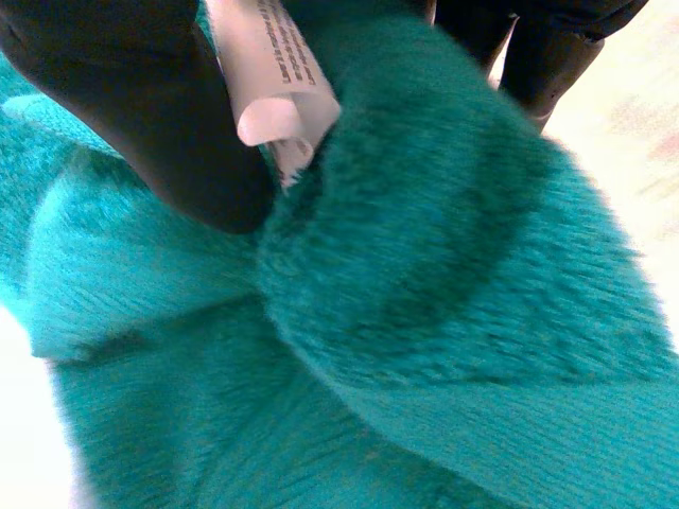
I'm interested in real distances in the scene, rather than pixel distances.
The spot at pixel 675,155 and the spot at pixel 646,210 are 7.0 cm apart.
The vector from the spot at pixel 650,59 to the spot at pixel 643,170 has a length of 12.4 cm.
The camera is separated from the spot at pixel 650,59 by 46.9 cm.
The spot at pixel 643,170 has a depth from the camera of 50.4 cm.
